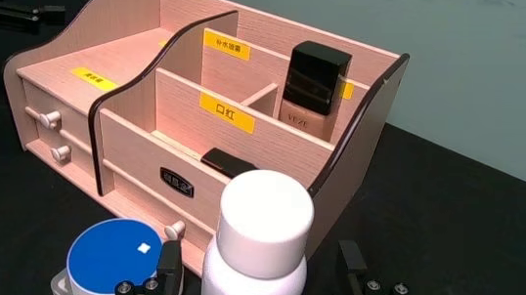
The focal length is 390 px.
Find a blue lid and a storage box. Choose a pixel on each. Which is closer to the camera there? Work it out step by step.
Blue lid: pixel (114, 251), depth ≈ 22.1 cm
Storage box: pixel (164, 73), depth ≈ 30.6 cm
Comparison: 22.1 < 30.6
Closer to the camera: blue lid
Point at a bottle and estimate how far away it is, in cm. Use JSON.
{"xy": [254, 264], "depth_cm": 13.8}
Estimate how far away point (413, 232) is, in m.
0.333
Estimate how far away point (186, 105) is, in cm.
30.5
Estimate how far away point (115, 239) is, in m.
0.228
